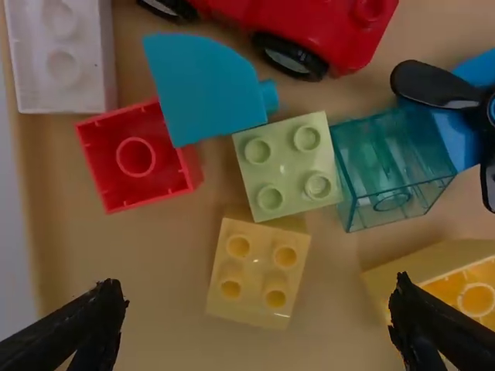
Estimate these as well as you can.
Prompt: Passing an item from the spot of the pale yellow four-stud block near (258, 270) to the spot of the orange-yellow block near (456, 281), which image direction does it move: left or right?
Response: right

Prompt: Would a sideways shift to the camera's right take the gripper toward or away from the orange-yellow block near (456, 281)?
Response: toward

